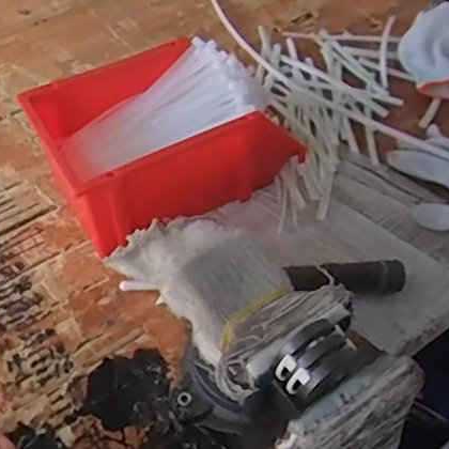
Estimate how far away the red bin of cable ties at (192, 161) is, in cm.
61.8
